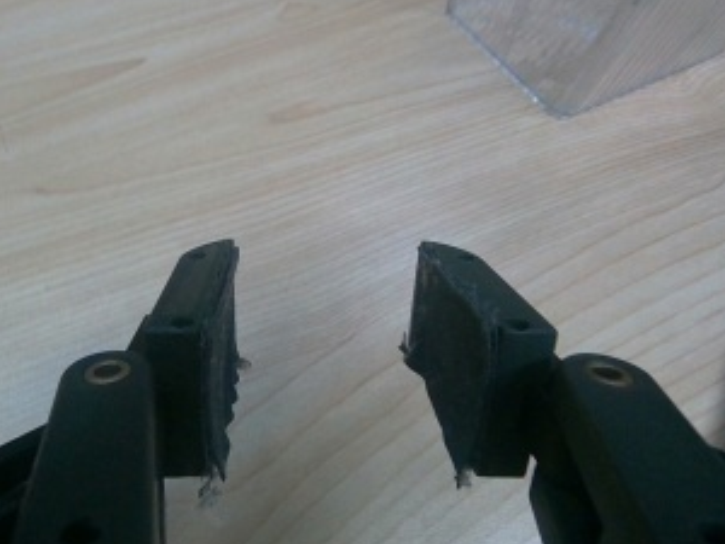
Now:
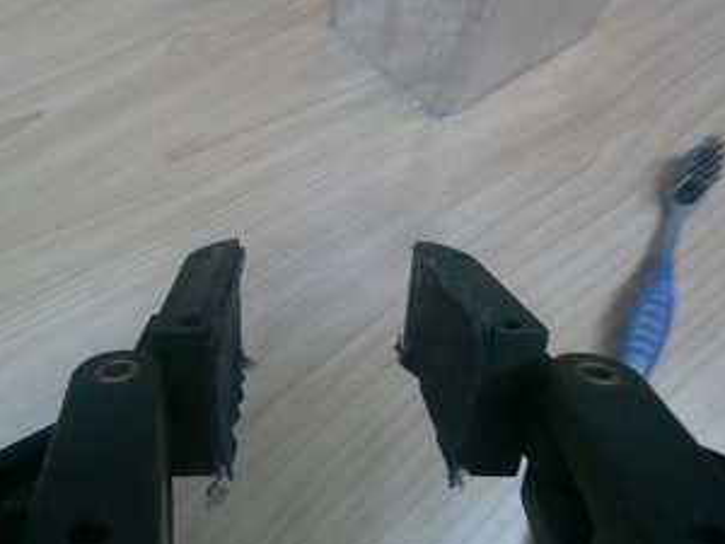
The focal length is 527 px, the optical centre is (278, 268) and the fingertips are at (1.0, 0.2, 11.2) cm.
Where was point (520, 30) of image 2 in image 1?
[655, 39]
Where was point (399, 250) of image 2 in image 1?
[510, 243]
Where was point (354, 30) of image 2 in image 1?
[472, 19]
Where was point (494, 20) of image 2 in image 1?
[629, 26]
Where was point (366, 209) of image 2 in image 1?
[476, 197]
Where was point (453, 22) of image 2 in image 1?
[578, 24]
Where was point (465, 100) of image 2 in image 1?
[588, 102]
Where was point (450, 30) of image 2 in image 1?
[574, 30]
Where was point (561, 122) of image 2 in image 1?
[692, 136]
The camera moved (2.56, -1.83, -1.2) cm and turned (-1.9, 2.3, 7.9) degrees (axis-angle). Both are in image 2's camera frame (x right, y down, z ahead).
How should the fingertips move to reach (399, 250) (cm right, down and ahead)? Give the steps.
Same point in image 1: (510, 243)
Lens distortion: small
Without the rotation = (510, 243) rotated by (1.9, -2.3, -7.9) degrees = (479, 196)
Shift in x = 479 − 399 = 80 px
Pixels from centre = 479 − 278 = 201 px
Depth = (focal length × move right − pixels from centre × move ahead) ÷ shift = (527 × 2.56 − 201 × (-1.2)) ÷ 80 = (1349.12 − (-241.2)) ÷ 80 = 1590.32 ÷ 80 = 19.9 cm
Right of the camera = (x − centre x) × depth ÷ focal length = (399 − 278) × 19.9 ÷ 527 = 4.6 cm
Down from the camera = (y − centre y) × depth ÷ focal length = (250 − 268) × 19.9 ÷ 527 = -0.7 cm
From the fingertips = (right, down, depth) − fingertips = (4.6, -0.7, 19.9) − (1.0, 0.2, 11.2) = (3.6, -0.9, 8.7) cm
Between the fingers? no
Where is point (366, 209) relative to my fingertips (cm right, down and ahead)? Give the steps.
Same point in image 1: (476, 197)
Lens distortion: small
Without the rotation = (476, 197) rotated by (1.9, -2.3, -7.9) degrees = (441, 155)
Shift in x = 441 − 366 = 75 px
Pixels from centre = 441 − 278 = 163 px
Depth = (focal length × move right − pixels from centre × move ahead) ÷ shift = (527 × 2.56 − 163 × (-1.2)) ÷ 75 = (1349.12 − (-195.6)) ÷ 75 = 1544.72 ÷ 75 = 20.6 cm
Right of the camera = (x − centre x) × depth ÷ focal length = (366 − 278) × 20.6 ÷ 527 = 3.4 cm
Down from the camera = (y − centre y) × depth ÷ focal length = (209 − 268) × 20.6 ÷ 527 = -2.3 cm
From the fingertips = (right, down, depth) − fingertips = (3.4, -2.3, 20.6) − (1.0, 0.2, 11.2) = (2.4, -2.5, 9.4) cm
Between the fingers? no
